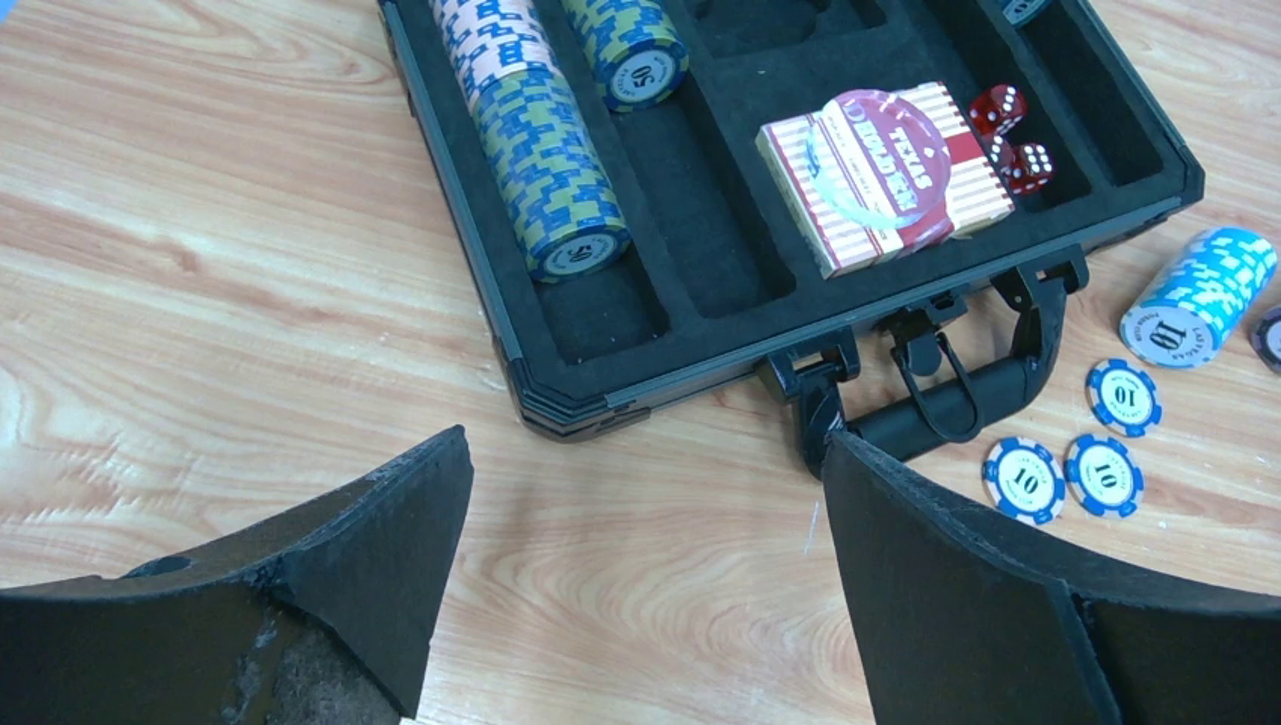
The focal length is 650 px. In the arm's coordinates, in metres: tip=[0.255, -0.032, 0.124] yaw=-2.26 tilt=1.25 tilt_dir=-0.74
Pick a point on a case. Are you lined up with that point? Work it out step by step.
Case: at (713, 310)
Spot straight below the gripper: (600, 515)
Offset right in the picture ≈ 0.039 m
Offset up in the picture ≈ 0.075 m
Picture right, in the arm's axes = (cos(yaw), sin(yaw)) = (cos(-2.26), sin(-2.26)) = (-0.636, -0.772)
Picture up, in the arm's axes = (-sin(yaw), cos(yaw)) = (0.772, -0.636)
Move = offset right · picture right + offset up · picture up = 0.039 · (-0.636, -0.772) + 0.075 · (0.772, -0.636) = (0.033, -0.078) m
Goal = tip + move = (0.255, -0.032) + (0.033, -0.078) = (0.288, -0.110) m
Distance to move = √(0.033² + (-0.078)²) = 0.085 m
Lined up (within 0.02 m)? 0.085 ≥ 0.02, so no
